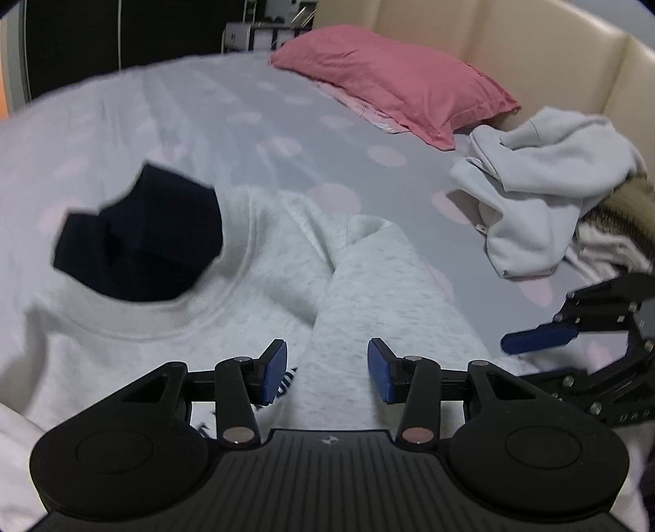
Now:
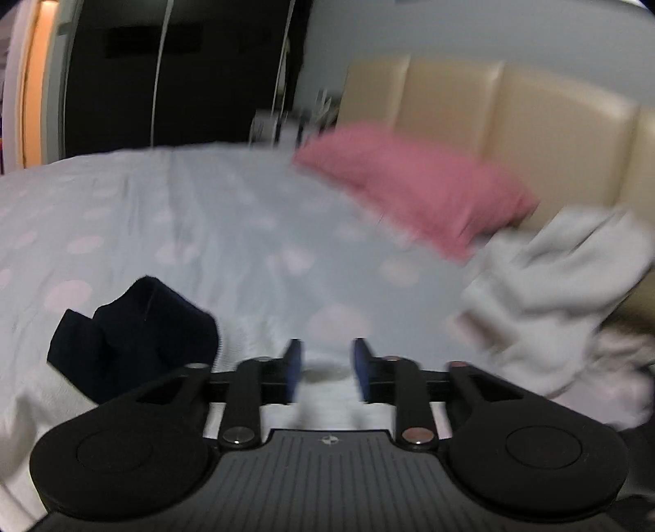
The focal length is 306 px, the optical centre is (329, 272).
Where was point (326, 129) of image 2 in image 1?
[302, 30]
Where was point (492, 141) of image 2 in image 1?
[474, 44]
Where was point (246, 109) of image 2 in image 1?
[216, 22]
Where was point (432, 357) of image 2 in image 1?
[423, 228]
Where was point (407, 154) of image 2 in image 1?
[387, 51]
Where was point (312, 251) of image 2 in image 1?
[299, 139]
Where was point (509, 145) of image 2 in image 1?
[492, 48]
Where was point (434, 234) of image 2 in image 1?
[417, 124]
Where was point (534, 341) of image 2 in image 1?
[520, 220]
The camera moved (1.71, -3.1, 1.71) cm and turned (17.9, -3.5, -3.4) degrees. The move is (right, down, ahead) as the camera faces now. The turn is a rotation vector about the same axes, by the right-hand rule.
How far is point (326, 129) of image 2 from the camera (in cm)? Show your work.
Match in image 1: (302, 30)
Lens distortion: too large to triangulate
Depth by eye ≈ 153.9 cm
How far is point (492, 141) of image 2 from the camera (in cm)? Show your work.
Match in image 1: (474, 44)
Lens distortion: too large to triangulate
Depth by eye ≈ 79.2 cm
